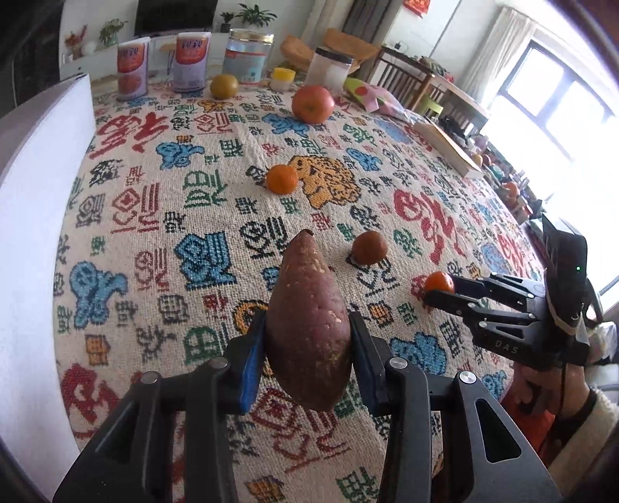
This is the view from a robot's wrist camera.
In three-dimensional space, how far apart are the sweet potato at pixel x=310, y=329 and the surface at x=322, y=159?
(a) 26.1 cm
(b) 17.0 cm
a
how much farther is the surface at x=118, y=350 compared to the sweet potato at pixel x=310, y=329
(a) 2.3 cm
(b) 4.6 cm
a
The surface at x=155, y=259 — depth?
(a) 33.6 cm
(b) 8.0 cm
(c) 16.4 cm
c
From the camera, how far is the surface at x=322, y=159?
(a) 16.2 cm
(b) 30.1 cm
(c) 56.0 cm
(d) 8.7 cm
b
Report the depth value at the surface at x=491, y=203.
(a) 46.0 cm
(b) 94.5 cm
a
